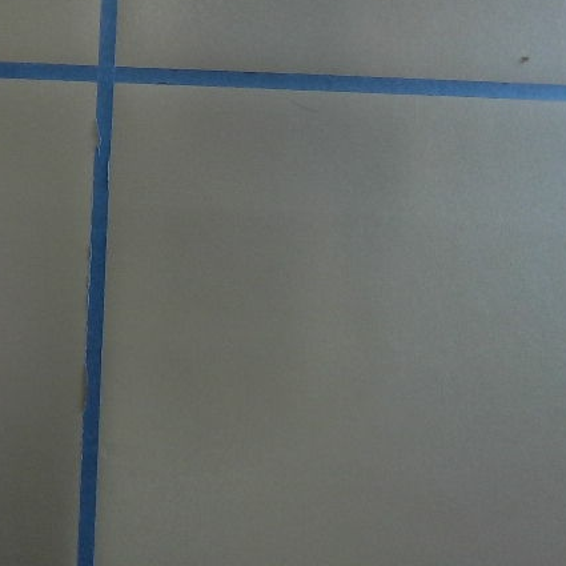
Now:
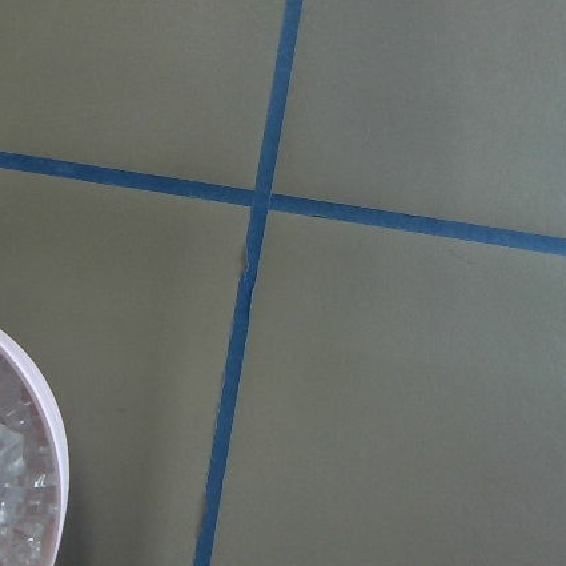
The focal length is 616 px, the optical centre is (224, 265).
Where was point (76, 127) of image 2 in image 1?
out of view
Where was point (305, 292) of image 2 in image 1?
[160, 158]
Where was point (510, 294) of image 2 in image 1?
[356, 137]
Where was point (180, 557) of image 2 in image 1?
[68, 433]
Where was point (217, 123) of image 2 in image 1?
[54, 4]
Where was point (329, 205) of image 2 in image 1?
[173, 72]
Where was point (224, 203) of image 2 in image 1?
[70, 81]
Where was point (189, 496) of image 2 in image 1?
[70, 371]
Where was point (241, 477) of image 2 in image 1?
[119, 346]
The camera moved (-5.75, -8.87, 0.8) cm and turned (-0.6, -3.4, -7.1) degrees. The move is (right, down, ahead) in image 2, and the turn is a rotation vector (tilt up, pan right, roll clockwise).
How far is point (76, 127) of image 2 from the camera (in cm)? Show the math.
Match in image 1: out of view, so can't triangulate
Estimated depth ~ 37.8 cm
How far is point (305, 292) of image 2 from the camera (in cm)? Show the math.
Match in image 1: (160, 158)
Lens distortion: small
With the camera's turn undone = (160, 158) rotated by (0.6, 3.4, 7.1) degrees = (211, 147)
Disparity in y = 147 - 292 = -145 px
Pixels from centre = 147 - 265 = -118 px
Depth = (focal length * move down - pixels from centre * move ahead) / disparity = (616 * (-8.87) - (-118) * 0.8) / (-145) = (-5463.92 - (-94.4)) / (-145) = -5369.52 / (-145) = 37.0 cm
